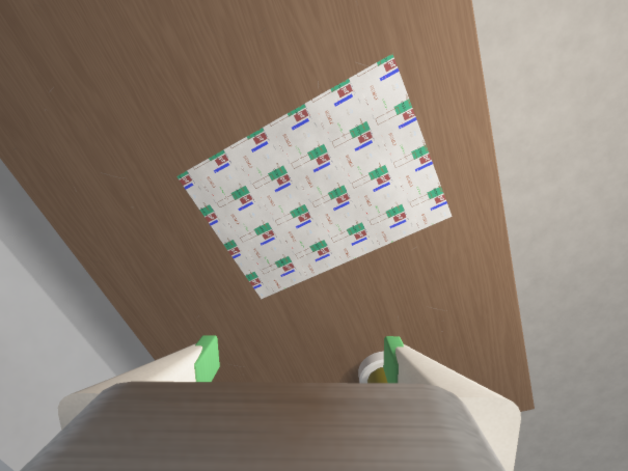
1. Which of the surface at (434, 251) and the surface at (296, 105) is at the greater distance from the camera?
surface at (434, 251)
2. Which of the surface at (75, 284) and the surface at (46, 139) is at the greater distance from the camera?
surface at (75, 284)
3. Which of the surface at (212, 159) and the surface at (589, 460) is at the greater distance from the camera?
surface at (589, 460)
4. How far are the surface at (434, 251) and the surface at (296, 105) from each other in cm? Number only.
26.5
